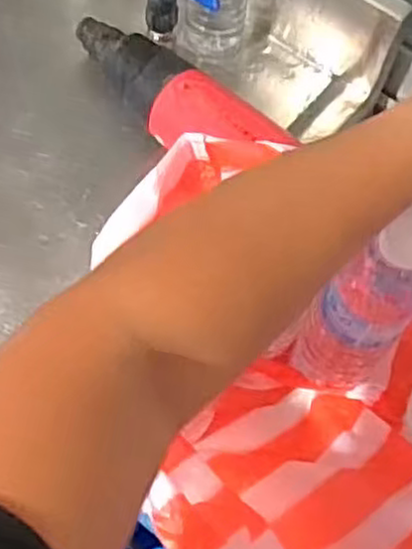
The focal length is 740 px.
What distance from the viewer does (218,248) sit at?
287mm

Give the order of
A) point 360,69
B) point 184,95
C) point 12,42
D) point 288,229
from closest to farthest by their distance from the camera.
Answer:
point 288,229 → point 184,95 → point 360,69 → point 12,42

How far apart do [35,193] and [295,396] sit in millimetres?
262

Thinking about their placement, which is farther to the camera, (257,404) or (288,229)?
(257,404)

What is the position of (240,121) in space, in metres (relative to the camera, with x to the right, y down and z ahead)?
(0.026, -0.115, 0.550)

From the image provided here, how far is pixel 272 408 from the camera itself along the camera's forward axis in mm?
580

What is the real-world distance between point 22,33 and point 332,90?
14.26 inches

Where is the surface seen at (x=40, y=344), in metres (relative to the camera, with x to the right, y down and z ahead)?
(-0.054, 0.023, 0.242)

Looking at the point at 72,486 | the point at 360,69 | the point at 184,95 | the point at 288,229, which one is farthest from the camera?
the point at 360,69

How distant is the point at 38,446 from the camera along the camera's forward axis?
0.222 meters

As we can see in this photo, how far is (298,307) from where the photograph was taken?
32.6 centimetres

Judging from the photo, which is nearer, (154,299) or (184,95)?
(154,299)

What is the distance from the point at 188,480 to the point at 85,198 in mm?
261

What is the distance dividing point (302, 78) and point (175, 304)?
17.81 inches

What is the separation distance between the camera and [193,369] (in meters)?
0.289

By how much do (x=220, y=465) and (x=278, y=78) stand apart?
35.0 centimetres

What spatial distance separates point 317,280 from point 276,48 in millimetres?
419

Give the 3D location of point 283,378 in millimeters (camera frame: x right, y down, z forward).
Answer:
(61, 81, 587)

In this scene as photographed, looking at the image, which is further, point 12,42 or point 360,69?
point 12,42

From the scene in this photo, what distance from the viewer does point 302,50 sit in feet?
2.228

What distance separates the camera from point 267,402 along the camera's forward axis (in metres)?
0.581

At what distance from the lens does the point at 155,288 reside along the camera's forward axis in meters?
0.270

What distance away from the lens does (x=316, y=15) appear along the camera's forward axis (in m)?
0.638
